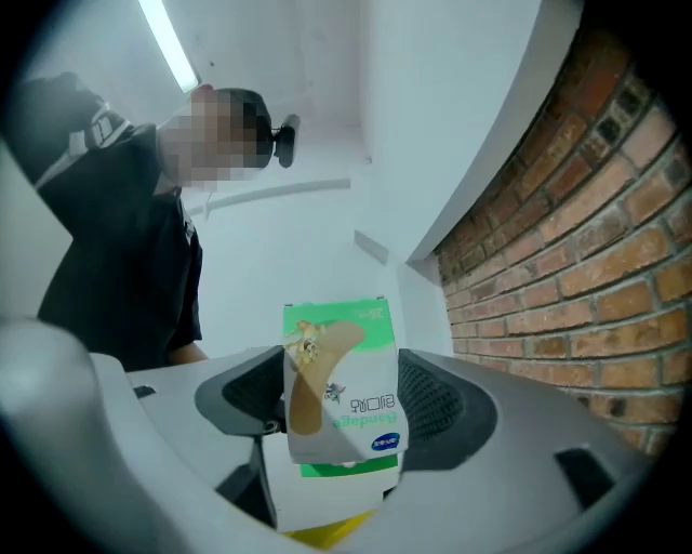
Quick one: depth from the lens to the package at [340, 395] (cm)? Close to 8.3 cm.
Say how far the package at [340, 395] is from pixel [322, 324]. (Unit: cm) Around 4.4 cm.
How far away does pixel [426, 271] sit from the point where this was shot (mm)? Maybe 720 mm.
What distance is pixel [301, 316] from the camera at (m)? Its depth is about 0.098 m.
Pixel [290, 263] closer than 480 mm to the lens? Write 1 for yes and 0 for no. 0
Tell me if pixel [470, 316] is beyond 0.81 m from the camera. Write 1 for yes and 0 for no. 0
